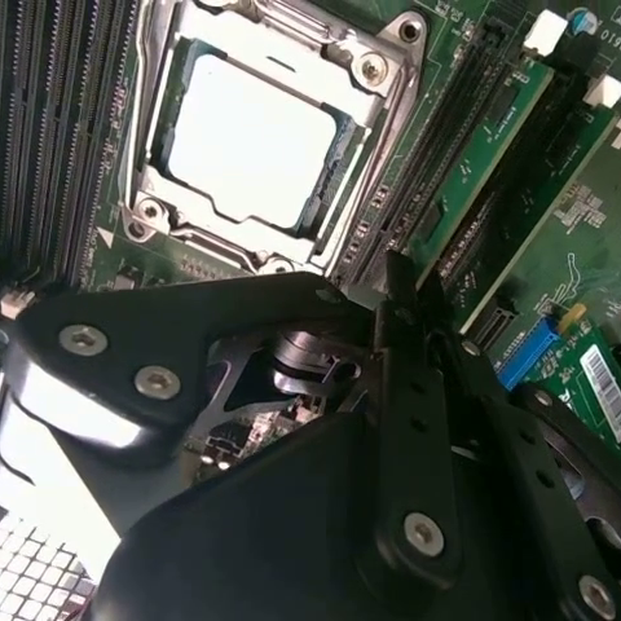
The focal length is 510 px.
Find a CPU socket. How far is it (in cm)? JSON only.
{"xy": [277, 106], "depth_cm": 14.5}
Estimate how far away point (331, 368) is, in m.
0.12
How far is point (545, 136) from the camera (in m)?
0.14
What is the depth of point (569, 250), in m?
0.17
